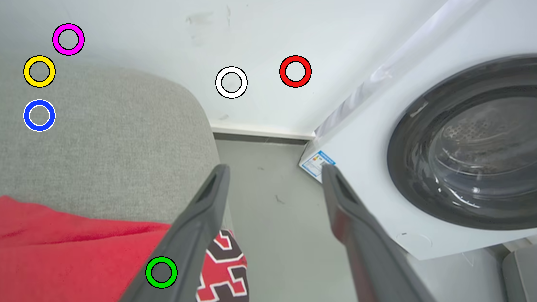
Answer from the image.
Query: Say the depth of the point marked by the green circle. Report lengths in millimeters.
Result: approximately 60 millimetres
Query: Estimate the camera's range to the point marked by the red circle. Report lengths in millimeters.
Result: approximately 593 millimetres
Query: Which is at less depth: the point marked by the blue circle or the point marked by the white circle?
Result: the point marked by the blue circle
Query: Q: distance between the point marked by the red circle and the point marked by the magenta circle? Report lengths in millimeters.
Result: approximately 455 millimetres
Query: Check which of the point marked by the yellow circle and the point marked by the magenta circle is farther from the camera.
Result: the point marked by the magenta circle
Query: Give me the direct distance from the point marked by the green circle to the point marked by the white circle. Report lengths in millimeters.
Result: approximately 555 millimetres
